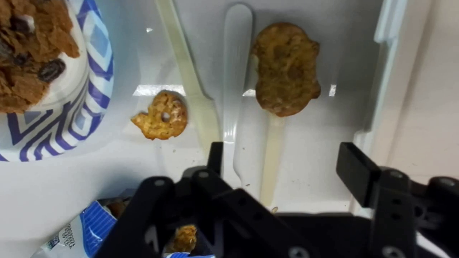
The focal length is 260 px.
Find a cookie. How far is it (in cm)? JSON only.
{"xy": [284, 49], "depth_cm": 15.8}
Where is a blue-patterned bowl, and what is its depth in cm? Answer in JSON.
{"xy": [43, 132], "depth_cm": 17.7}
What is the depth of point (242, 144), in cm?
20.7
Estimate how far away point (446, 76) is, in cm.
17.5
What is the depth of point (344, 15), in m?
0.163
